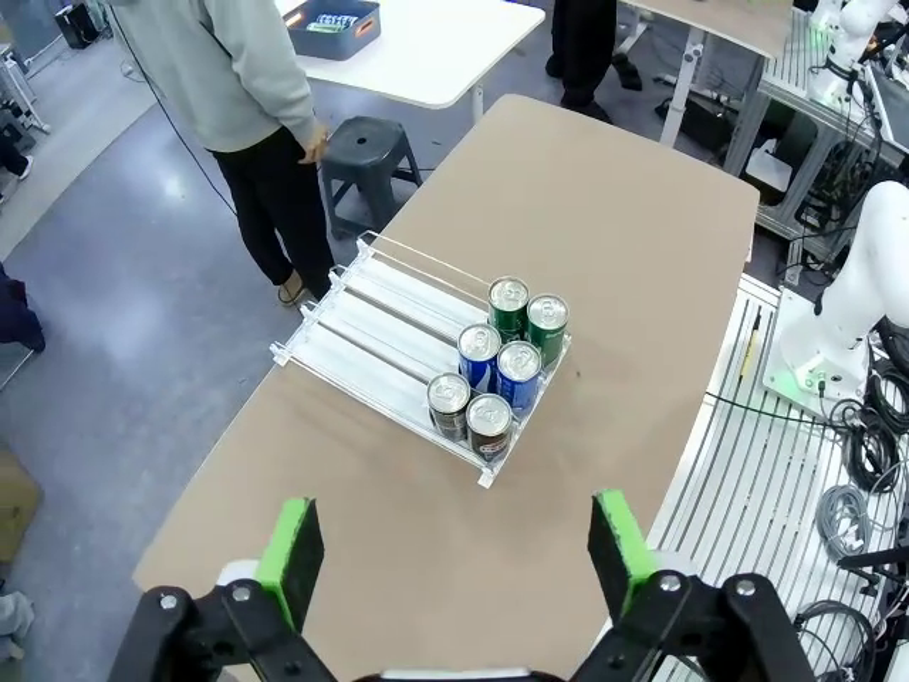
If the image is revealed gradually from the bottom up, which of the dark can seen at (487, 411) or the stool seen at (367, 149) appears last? The stool.
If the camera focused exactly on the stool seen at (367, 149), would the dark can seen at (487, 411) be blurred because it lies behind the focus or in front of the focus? In front of the focus.
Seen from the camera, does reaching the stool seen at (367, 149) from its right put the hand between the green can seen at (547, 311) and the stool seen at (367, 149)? Yes.
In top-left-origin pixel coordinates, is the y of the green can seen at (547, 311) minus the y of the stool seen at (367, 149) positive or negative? Positive.
